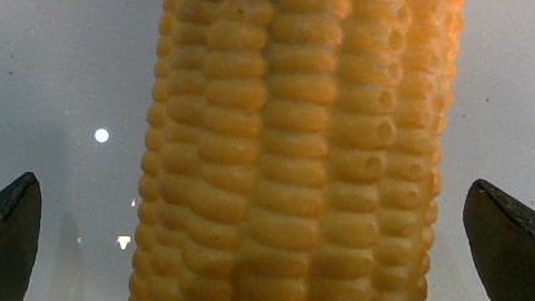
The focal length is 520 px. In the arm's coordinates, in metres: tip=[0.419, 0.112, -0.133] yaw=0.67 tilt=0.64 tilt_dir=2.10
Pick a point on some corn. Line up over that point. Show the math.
Corn: pixel (314, 88)
Where the gripper would land: (250, 195)
Error right in the image: about 0.001 m
Error up in the image: about 0.017 m
Image right, in the arm's axes = (cos(yaw), sin(yaw)) = (cos(0.67), sin(0.67)) = (0.784, 0.621)
Image up, in the arm's axes = (-sin(yaw), cos(yaw)) = (-0.621, 0.784)
Move = error right * image right + error up * image up = 0.001 * (0.784, 0.621) + 0.017 * (-0.621, 0.784) = (-0.010, 0.014) m
New position = tip + move = (0.419, 0.112) + (-0.010, 0.014) = (0.409, 0.126) m
Distance to move = sqrt((-0.010)^2 + 0.014^2) = 0.017 m
Lined up to begin with (within 0.02 m)? 0.017 < 0.02, so yes
